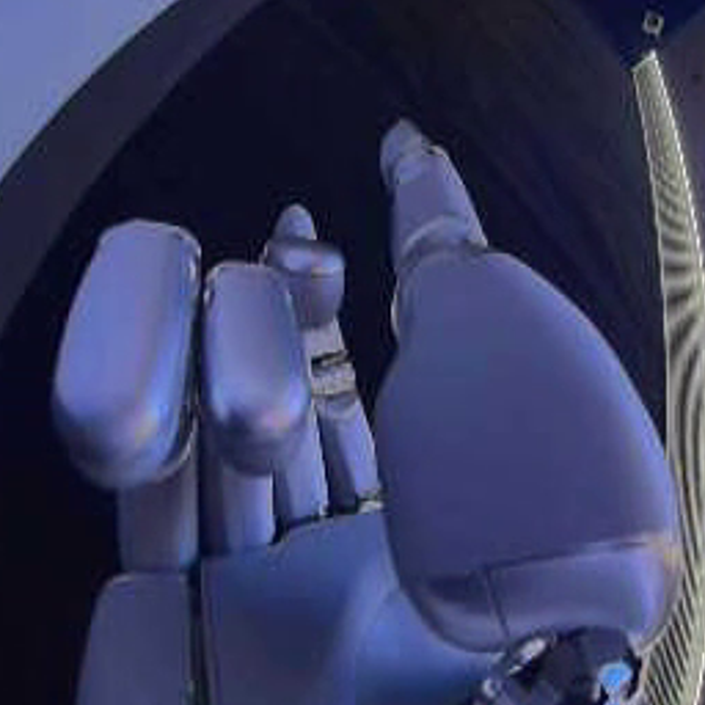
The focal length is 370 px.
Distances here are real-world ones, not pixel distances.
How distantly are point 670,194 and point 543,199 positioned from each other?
3.859 ft

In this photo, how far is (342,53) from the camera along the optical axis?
763 mm

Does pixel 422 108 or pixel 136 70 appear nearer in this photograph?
pixel 136 70

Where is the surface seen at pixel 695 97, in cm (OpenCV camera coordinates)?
(213.2, -122.1, 142.7)

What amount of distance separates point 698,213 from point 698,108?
0.74 meters

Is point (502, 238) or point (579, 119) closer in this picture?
point (502, 238)

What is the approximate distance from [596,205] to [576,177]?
4.99 inches

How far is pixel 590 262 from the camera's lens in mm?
1065

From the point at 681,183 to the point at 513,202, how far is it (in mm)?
1412

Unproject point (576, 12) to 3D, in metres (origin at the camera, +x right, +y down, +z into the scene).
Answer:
(1.330, -1.615, 1.552)

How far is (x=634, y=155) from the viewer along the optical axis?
4.805ft

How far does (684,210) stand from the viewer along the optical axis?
1.32m

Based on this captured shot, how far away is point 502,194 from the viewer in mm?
924

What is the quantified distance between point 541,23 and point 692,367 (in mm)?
1407

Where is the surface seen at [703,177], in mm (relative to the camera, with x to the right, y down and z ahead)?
(1840, -686, 1284)

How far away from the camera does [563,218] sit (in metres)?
1.03

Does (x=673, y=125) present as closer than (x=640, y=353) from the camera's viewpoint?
No

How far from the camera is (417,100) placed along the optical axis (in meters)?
0.84

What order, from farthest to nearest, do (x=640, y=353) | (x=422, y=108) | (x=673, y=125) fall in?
1. (x=673, y=125)
2. (x=640, y=353)
3. (x=422, y=108)

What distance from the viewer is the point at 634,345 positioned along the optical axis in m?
1.11

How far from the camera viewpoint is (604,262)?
110.4 centimetres

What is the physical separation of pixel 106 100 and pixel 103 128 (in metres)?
0.02

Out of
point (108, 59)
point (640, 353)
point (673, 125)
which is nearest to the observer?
point (108, 59)
